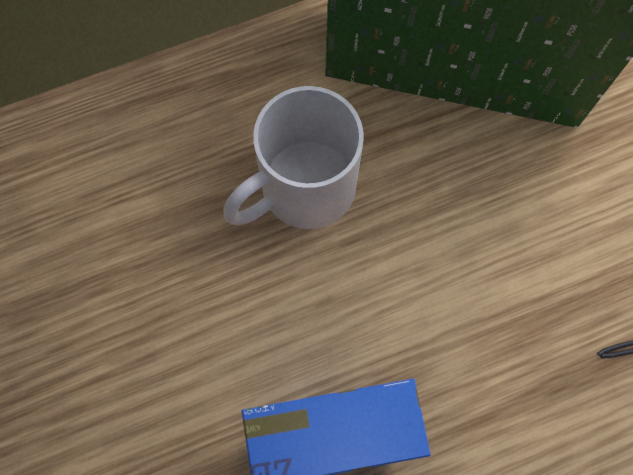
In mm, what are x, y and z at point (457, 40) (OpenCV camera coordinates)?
(97, -136, 538)

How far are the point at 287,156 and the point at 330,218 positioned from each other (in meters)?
0.064

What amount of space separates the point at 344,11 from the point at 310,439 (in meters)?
0.298

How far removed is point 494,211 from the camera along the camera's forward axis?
0.599 m

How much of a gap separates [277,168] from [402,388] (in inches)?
10.30

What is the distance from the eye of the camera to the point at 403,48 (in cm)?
56.5

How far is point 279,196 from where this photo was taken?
0.541 m

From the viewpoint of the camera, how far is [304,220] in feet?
1.883

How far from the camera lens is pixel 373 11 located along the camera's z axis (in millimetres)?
528

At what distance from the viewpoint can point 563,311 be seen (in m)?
0.578

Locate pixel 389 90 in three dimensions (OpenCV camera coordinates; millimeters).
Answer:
(58, -118, 628)

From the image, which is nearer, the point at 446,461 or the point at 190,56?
the point at 446,461

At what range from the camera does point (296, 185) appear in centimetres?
50.7

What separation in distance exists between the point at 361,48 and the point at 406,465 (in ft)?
0.991

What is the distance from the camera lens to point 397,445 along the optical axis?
380 mm

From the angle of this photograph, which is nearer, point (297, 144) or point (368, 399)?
point (368, 399)

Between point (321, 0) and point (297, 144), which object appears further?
point (321, 0)

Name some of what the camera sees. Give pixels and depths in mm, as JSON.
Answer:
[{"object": "box", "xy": [336, 431], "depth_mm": 382}]
